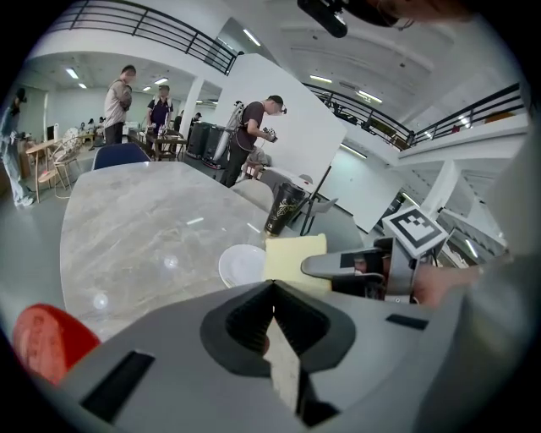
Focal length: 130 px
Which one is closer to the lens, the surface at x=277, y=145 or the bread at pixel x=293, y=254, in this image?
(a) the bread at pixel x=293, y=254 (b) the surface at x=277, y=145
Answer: a
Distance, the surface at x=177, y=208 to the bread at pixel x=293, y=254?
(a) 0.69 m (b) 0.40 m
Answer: b
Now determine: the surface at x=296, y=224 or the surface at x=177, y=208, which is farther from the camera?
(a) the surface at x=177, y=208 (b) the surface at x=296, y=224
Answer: b
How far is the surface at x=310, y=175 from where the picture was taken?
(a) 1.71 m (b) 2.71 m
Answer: b
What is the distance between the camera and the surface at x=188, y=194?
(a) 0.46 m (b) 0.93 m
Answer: a
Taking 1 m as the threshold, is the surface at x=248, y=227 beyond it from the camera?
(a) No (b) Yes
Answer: a
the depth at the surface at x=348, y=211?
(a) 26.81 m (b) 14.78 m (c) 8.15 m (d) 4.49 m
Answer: d
